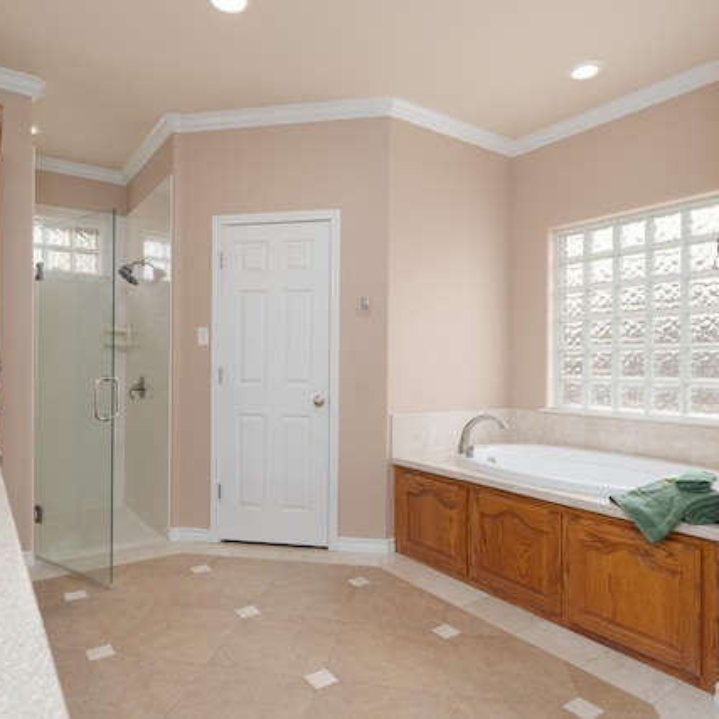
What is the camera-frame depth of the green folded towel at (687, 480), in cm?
201.6
